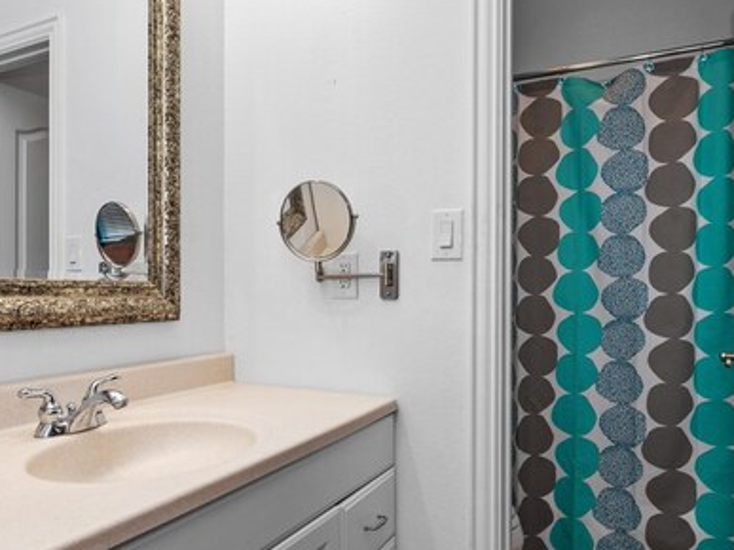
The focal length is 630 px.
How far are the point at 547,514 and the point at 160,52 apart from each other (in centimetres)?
198

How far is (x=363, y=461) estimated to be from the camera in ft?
4.47

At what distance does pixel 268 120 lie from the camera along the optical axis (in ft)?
5.68

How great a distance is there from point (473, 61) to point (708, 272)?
115 cm

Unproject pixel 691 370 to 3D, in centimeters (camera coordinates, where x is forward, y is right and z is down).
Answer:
(213, 106, 32)

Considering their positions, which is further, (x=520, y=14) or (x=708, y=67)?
(x=520, y=14)

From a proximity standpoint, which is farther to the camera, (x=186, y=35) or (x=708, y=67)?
(x=708, y=67)

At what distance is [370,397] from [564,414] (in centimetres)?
104

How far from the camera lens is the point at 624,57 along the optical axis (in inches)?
89.4

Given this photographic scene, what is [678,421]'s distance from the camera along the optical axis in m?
2.14

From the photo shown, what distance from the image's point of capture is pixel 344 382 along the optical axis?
5.28ft

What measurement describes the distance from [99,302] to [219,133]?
642mm

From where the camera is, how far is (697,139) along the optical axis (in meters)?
2.14

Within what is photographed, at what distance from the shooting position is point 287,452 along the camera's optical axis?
1.04 m

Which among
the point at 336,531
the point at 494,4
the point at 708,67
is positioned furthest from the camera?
the point at 708,67

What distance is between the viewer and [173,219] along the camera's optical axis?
62.1 inches

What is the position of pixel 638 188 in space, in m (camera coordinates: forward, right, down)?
(2.22, 0.92, -0.29)

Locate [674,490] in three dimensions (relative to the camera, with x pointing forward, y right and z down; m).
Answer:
(2.13, 1.02, 0.72)

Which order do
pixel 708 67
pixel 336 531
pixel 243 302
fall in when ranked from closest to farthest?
1. pixel 336 531
2. pixel 243 302
3. pixel 708 67

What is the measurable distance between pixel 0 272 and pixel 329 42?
0.98 m

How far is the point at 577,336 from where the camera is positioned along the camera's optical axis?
2.27 m

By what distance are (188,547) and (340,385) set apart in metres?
0.80

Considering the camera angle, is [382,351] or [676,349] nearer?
[382,351]
